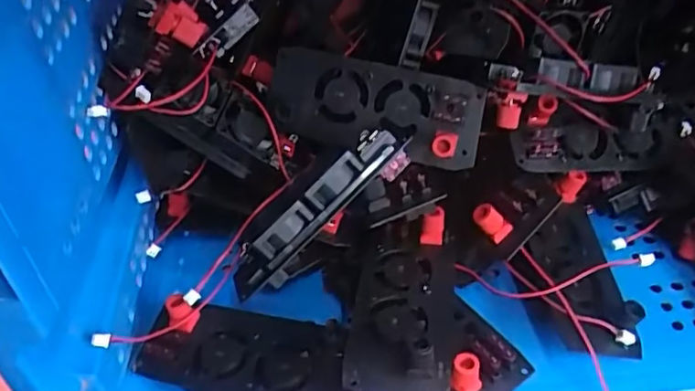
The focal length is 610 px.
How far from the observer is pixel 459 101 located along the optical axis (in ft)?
1.240

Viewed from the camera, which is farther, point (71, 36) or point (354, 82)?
point (354, 82)

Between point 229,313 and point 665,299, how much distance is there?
0.948ft

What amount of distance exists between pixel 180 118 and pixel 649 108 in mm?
309

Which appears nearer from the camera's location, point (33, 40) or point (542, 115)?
point (33, 40)

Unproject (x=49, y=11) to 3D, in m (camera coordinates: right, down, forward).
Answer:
(-0.147, -0.091, 0.302)

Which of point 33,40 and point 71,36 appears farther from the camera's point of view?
point 71,36

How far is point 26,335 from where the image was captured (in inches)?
10.95

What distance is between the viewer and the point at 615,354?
364 mm

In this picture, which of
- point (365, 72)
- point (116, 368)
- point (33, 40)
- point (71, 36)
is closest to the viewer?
point (33, 40)

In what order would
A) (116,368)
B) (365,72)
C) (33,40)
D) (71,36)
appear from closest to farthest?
1. (33,40)
2. (71,36)
3. (116,368)
4. (365,72)

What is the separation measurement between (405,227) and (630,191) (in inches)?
6.39

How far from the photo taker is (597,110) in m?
0.408

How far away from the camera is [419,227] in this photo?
0.386 meters

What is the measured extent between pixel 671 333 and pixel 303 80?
0.286 metres

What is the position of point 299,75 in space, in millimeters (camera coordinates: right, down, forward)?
(-32, -80, 406)

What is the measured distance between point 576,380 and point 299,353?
16.7 centimetres

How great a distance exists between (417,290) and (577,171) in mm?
143

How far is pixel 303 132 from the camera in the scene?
0.411 meters

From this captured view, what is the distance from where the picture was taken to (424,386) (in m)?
0.319

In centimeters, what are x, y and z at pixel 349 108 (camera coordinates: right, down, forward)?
(0.1, -5.7, 39.9)

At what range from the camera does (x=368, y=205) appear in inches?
14.38

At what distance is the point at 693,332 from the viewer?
0.388 metres
